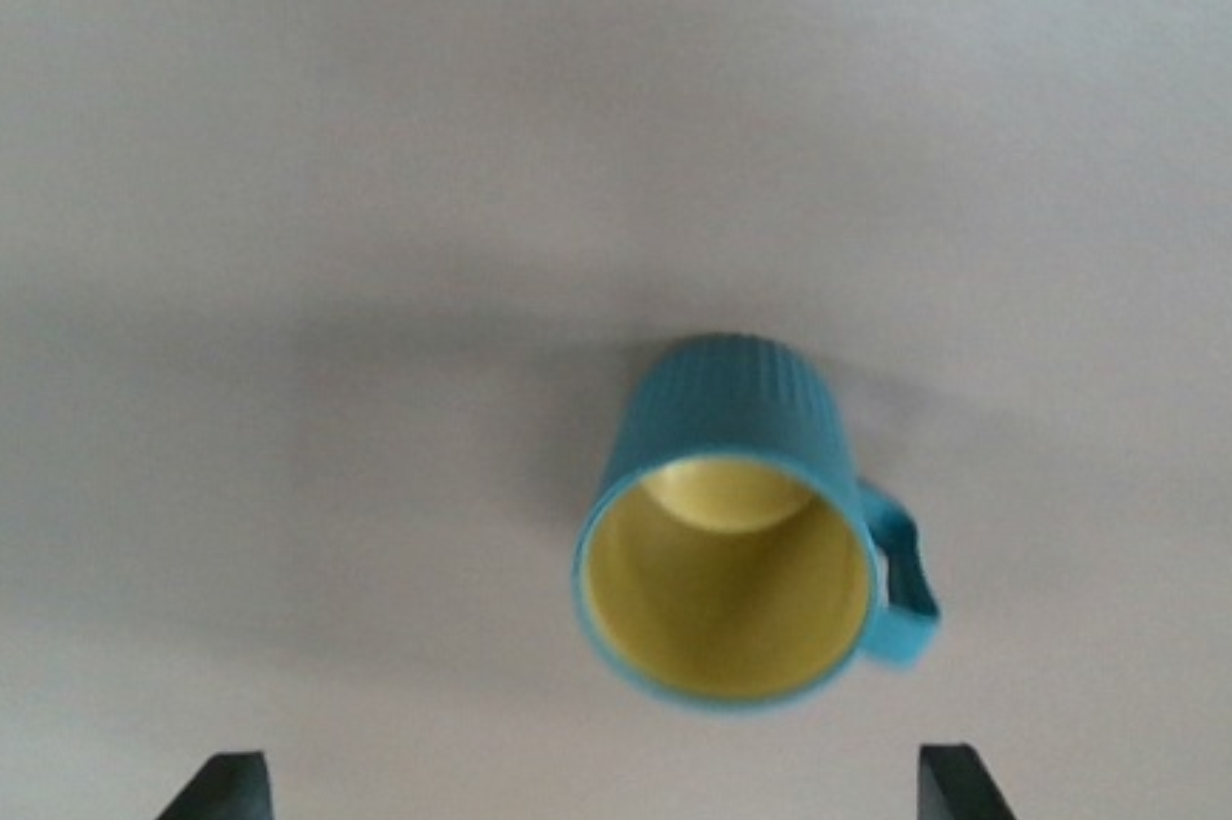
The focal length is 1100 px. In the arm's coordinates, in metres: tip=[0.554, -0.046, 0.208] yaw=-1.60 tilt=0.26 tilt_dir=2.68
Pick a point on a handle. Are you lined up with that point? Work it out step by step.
Handle: at (904, 625)
Going straight down, the gripper lands at: (693, 355)
Offset right in the picture ~ 0.065 m
Offset up in the picture ~ -0.073 m
Picture right, in the arm's axes = (cos(yaw), sin(yaw)) = (cos(-1.60), sin(-1.60)) = (-0.029, -1.000)
Picture up, in the arm's axes = (-sin(yaw), cos(yaw)) = (1.000, -0.029)
Move = offset right * picture right + offset up * picture up = 0.065 * (-0.029, -1.000) + (-0.073) * (1.000, -0.029) = (-0.075, -0.063) m
Goal = tip + move = (0.554, -0.046) + (-0.075, -0.063) = (0.479, -0.109) m
Distance to move = sqrt((-0.075)**2 + (-0.063)**2) = 0.098 m
Lined up (within 0.02 m)? 0.098 >= 0.02, so no
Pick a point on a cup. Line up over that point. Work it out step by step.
Cup: at (739, 568)
Going straight down, the gripper lands at: (693, 355)
Offset right in the picture ~ 0.015 m
Offset up in the picture ~ -0.078 m
Picture right, in the arm's axes = (cos(yaw), sin(yaw)) = (cos(-1.60), sin(-1.60)) = (-0.029, -1.000)
Picture up, in the arm's axes = (-sin(yaw), cos(yaw)) = (1.000, -0.029)
Move = offset right * picture right + offset up * picture up = 0.015 * (-0.029, -1.000) + (-0.078) * (1.000, -0.029) = (-0.078, -0.013) m
Goal = tip + move = (0.554, -0.046) + (-0.078, -0.013) = (0.476, -0.059) m
Distance to move = sqrt((-0.078)**2 + (-0.013)**2) = 0.079 m
Lined up before moving (within 0.02 m)? 0.079 >= 0.02, so no
